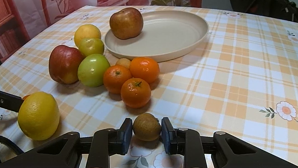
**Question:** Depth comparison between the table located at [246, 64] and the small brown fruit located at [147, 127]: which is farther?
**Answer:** table

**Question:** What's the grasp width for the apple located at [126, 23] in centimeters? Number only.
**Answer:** 6.6

